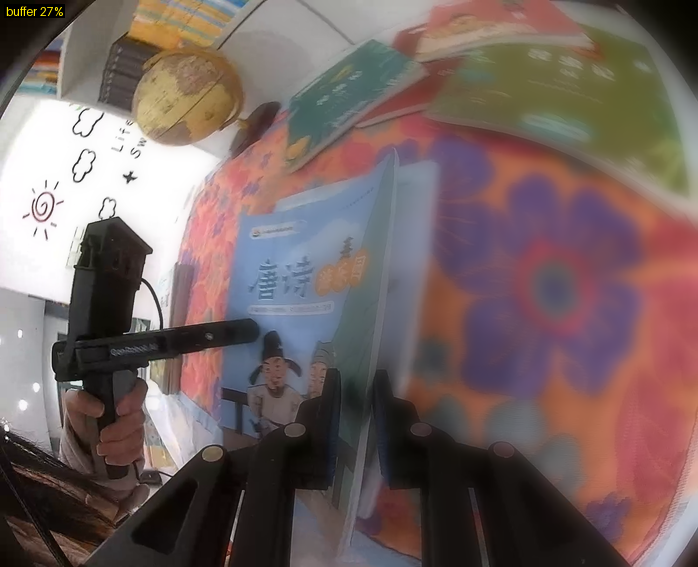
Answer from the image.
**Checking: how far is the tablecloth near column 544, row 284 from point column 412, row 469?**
9 cm

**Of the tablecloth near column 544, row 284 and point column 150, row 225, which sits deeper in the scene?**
point column 150, row 225

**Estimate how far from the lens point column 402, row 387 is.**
13 cm

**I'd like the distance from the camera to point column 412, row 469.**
7 cm

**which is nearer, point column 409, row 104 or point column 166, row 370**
point column 409, row 104

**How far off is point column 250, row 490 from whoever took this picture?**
5 cm

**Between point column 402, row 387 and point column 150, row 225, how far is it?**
178 cm

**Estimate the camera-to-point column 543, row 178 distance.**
10 cm

